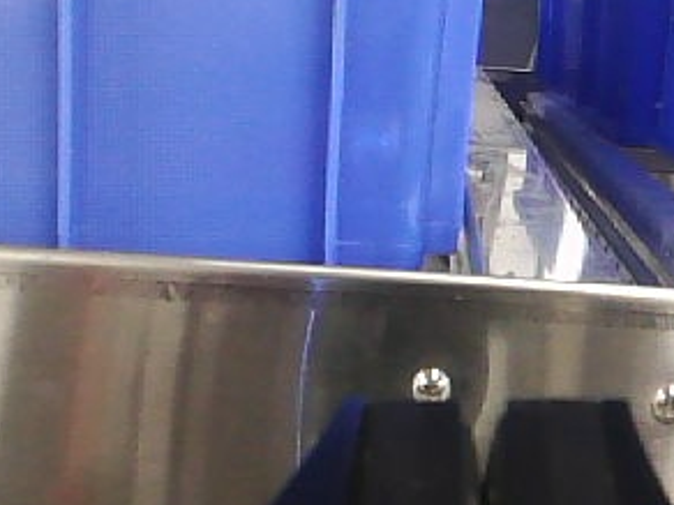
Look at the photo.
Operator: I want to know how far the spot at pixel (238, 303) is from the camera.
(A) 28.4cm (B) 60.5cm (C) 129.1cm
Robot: (A)
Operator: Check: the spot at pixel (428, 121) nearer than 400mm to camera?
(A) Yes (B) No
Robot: (A)
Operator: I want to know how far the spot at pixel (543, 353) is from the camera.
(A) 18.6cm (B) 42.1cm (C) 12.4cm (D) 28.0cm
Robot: (D)
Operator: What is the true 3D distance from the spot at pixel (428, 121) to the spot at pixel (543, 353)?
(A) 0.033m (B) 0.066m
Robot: (B)
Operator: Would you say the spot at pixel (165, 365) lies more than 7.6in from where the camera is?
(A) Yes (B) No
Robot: (A)
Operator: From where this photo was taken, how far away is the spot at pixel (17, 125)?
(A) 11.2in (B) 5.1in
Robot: (A)
